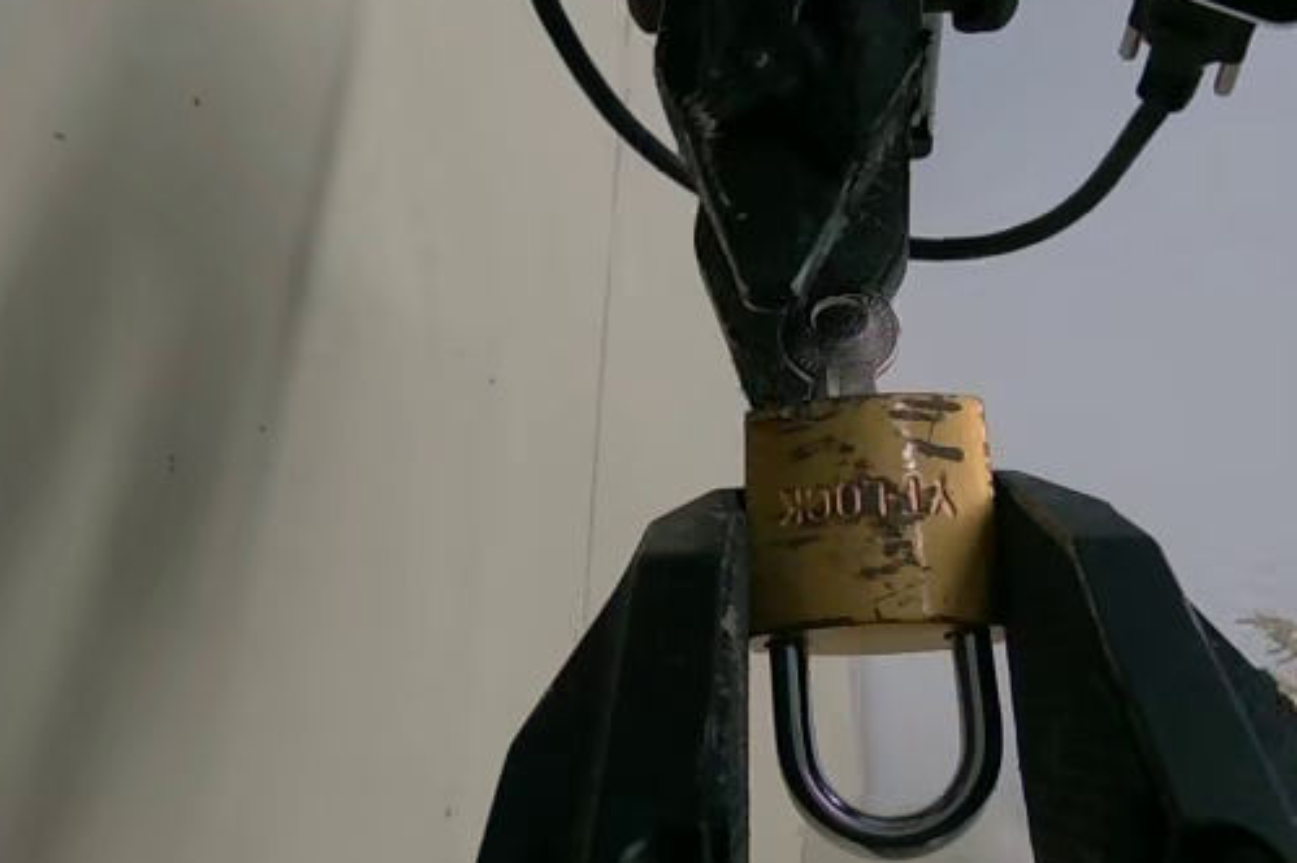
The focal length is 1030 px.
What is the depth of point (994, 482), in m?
0.099
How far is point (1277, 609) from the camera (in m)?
0.693
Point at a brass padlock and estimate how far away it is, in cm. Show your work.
Pixel: (869, 515)
Edges: (865, 397), (883, 857)
Apparent size = sqrt((883 - 865)^2 + (857 - 397)^2) = 460 px
True size ≈ 4.1 cm
Distance from the camera = focal length * true size / apparent size = 1030 * 4.1 / 460 = 9.2 cm
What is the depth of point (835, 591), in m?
0.090
